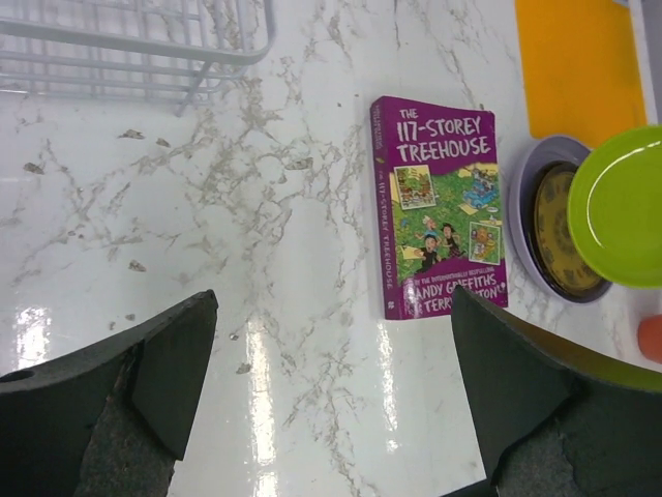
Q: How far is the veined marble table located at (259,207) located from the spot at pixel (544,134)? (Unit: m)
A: 0.381m
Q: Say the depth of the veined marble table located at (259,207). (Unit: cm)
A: 31.6cm
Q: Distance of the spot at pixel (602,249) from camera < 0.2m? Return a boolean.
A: false
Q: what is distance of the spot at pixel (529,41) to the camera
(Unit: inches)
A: 19.8in
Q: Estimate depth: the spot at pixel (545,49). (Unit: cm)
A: 51.6cm
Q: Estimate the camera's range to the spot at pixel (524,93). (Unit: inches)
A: 19.2in
